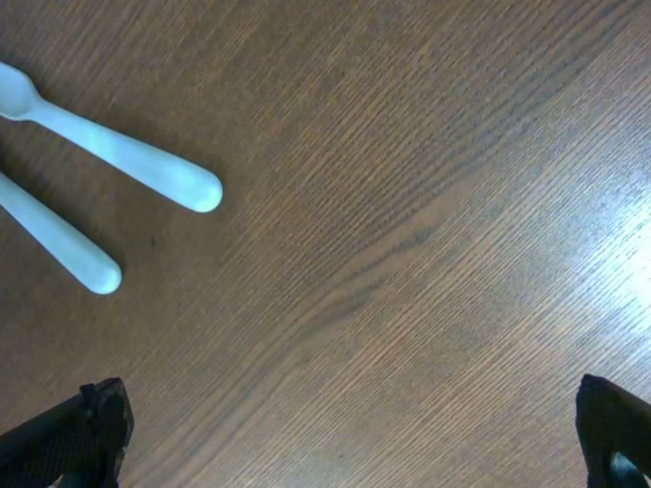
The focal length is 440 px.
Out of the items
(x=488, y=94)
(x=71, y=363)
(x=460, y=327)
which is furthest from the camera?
(x=71, y=363)

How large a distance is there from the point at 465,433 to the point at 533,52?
20.4 cm

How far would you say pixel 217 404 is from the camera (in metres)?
0.26

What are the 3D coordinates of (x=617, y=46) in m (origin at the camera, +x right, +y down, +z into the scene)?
(0.138, -0.093, 0.200)

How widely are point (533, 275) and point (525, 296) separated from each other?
0.46 inches

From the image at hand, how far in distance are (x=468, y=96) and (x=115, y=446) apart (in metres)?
0.20

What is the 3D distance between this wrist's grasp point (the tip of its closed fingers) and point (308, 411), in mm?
170

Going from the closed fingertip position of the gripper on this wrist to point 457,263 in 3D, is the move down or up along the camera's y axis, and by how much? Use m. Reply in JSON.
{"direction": "up", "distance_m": 0.024}

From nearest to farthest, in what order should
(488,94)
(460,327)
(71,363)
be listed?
(488,94) < (460,327) < (71,363)

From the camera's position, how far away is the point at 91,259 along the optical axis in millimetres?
241

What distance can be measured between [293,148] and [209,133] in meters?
0.04

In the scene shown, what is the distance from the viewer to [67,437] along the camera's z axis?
0.251ft

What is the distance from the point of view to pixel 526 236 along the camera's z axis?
8.71 inches

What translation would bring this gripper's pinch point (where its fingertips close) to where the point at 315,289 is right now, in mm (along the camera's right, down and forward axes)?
(-9, -10, 144)

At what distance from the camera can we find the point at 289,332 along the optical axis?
245mm

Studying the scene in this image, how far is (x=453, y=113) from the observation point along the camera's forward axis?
0.21m

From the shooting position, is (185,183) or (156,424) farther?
(156,424)

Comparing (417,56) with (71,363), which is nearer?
(417,56)

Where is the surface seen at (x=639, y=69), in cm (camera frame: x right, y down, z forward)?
(14.9, -8.3, 20.1)

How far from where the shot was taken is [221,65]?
8.75 inches

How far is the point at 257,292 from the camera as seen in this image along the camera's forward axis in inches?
9.55

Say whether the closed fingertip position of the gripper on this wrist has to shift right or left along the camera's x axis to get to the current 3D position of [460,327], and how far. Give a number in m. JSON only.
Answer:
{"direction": "right", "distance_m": 0.069}

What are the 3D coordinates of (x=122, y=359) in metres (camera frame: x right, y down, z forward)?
(-0.118, 0.067, 0.259)

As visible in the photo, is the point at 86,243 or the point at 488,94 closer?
the point at 488,94

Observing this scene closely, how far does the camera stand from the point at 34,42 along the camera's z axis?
23.1cm

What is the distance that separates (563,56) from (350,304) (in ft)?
0.53

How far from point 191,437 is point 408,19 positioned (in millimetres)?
259
